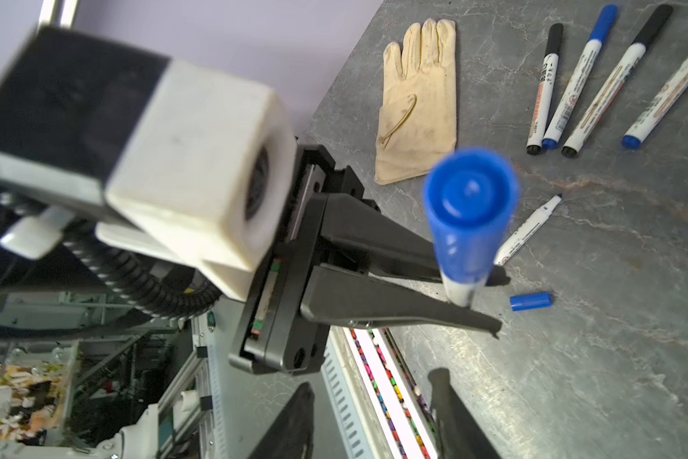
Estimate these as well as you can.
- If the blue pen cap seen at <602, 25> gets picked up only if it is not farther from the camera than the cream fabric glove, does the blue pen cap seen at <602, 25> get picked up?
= yes
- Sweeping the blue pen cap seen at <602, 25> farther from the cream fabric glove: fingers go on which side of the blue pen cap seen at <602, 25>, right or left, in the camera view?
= left
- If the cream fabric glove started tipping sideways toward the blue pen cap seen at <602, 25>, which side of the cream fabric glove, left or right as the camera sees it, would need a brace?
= right
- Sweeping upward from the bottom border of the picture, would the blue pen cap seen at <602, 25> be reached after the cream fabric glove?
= yes
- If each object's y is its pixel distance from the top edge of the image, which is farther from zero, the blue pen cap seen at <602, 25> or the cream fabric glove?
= the cream fabric glove
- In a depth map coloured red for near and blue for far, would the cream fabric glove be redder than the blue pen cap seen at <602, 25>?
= no
